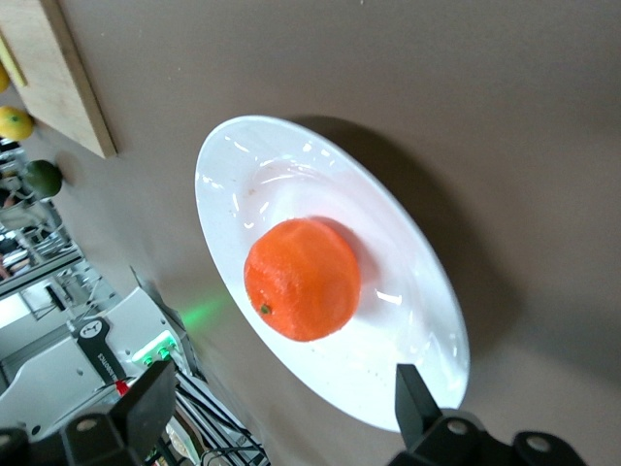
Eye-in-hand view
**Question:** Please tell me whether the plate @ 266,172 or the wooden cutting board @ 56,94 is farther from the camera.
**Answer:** The wooden cutting board

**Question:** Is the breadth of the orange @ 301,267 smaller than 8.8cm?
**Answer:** Yes

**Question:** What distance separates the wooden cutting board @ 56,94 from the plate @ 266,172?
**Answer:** 42.9cm

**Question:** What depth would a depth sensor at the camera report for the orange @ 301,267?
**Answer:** 20.1cm

